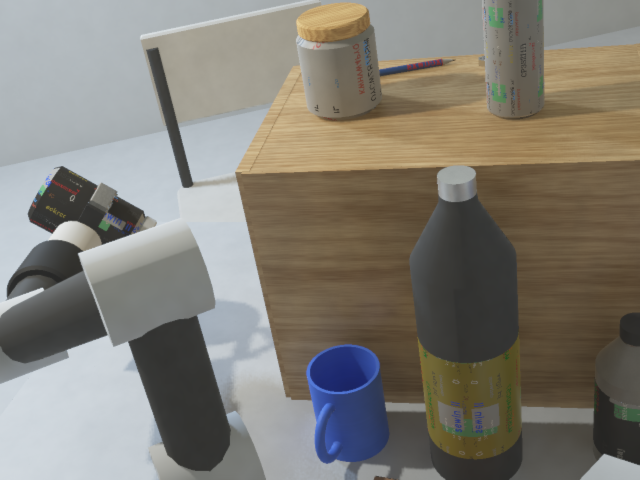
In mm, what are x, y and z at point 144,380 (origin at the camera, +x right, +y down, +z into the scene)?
(-122, 98, 609)

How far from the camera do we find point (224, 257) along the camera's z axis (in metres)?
1.214

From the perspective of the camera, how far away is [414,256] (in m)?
0.723

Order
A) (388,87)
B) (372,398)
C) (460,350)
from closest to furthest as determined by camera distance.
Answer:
(460,350), (372,398), (388,87)

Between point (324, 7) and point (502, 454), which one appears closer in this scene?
point (502, 454)

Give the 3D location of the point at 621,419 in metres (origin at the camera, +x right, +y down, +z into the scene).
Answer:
(0.263, 0.157, 0.766)

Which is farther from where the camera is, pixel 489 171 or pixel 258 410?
pixel 258 410

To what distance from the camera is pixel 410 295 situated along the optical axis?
2.767ft

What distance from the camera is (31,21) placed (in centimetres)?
328.9

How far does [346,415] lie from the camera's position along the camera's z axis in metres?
0.832

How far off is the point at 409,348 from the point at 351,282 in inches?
3.78

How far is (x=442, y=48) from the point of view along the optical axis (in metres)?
3.676

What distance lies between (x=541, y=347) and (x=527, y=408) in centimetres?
8.1

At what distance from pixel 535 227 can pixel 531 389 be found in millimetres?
194

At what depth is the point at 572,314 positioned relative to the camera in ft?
2.687

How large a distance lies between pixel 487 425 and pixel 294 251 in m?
0.240

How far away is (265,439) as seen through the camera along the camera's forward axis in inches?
35.80

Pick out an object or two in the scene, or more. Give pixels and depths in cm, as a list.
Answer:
- bottle (468, 335): 71.6 cm
